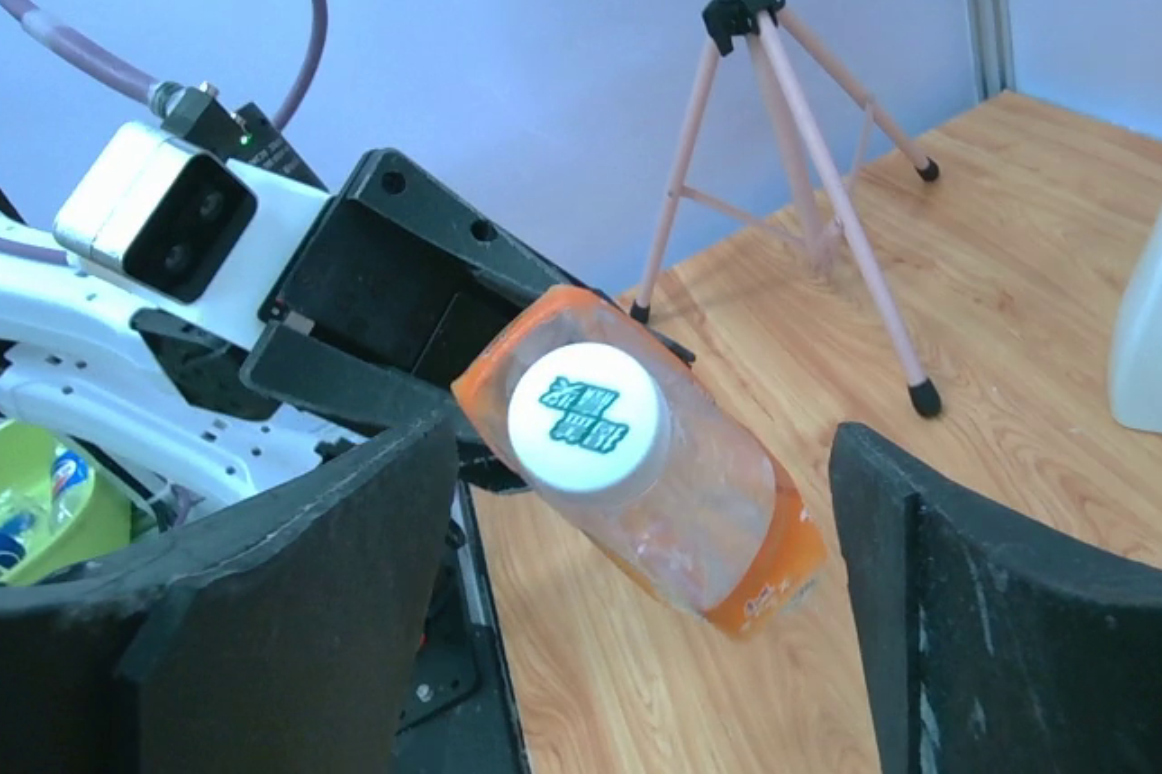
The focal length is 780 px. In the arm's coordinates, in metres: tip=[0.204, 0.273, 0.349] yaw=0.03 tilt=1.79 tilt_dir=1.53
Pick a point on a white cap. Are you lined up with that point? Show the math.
White cap: pixel (586, 400)
Spot straight below the gripper: (640, 430)
Offset right in the picture ~ -0.007 m
Offset up in the picture ~ 0.000 m
Picture right, in the arm's axes = (cos(yaw), sin(yaw)) = (cos(0.03), sin(0.03)) = (1.000, 0.030)
Picture up, in the arm's axes = (-sin(yaw), cos(yaw)) = (-0.030, 1.000)
Move = offset right * picture right + offset up * picture up = -0.007 * (1.000, 0.030) + 0.000 * (-0.030, 1.000) = (-0.007, 0.000) m
Goal = tip + move = (0.204, 0.273) + (-0.007, 0.000) = (0.197, 0.273) m
Length of the move = sqrt((-0.007)**2 + 0.000**2) = 0.007 m
Lined up (within 0.02 m)? 0.007 < 0.02, so yes
